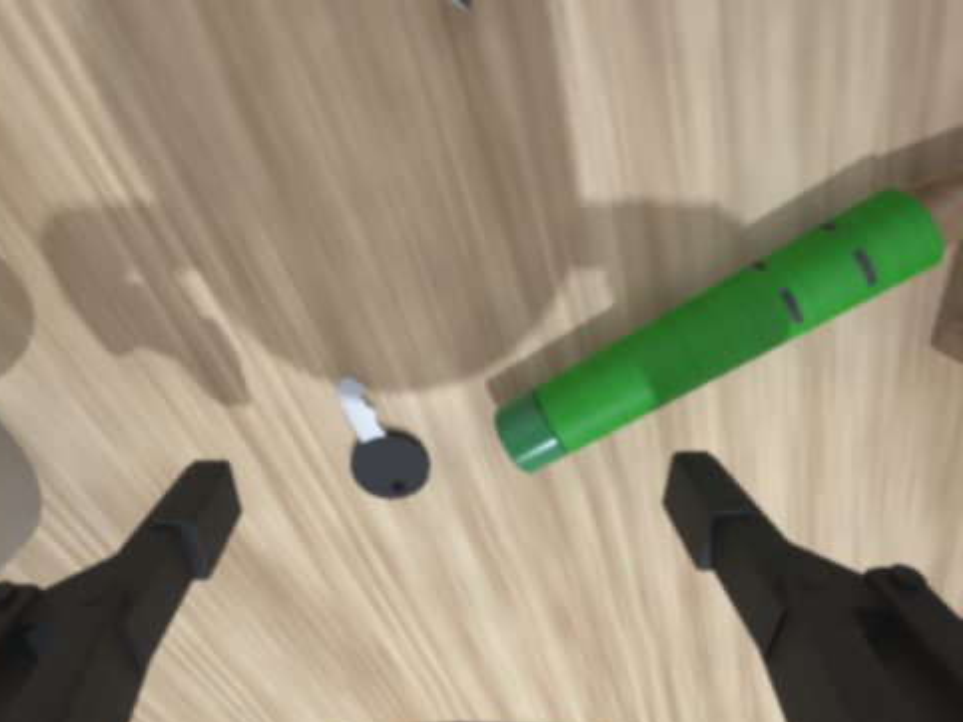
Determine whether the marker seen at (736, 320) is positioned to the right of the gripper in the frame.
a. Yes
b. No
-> a. Yes
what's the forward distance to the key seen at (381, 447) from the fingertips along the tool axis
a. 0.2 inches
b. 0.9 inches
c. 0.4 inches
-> b. 0.9 inches
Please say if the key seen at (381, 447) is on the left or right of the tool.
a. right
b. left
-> b. left
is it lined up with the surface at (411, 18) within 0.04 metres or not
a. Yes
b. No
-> b. No
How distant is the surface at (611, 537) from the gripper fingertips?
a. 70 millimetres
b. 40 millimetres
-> a. 70 millimetres
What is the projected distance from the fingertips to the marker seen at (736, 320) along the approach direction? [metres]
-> 0.007 metres.
